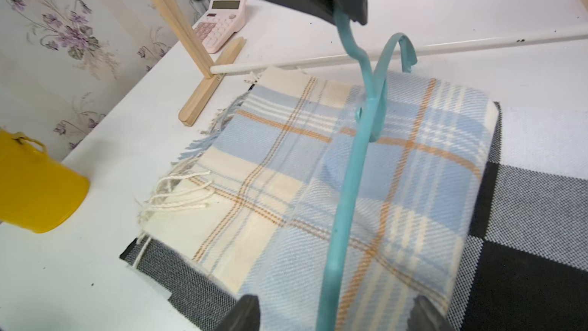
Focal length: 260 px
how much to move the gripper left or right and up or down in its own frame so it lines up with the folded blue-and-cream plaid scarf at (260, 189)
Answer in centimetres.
Left: 7.4cm, then down: 5.6cm.
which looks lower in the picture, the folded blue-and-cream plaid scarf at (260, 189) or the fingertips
The fingertips.
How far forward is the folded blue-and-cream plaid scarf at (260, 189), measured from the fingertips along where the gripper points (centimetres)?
16.5cm.
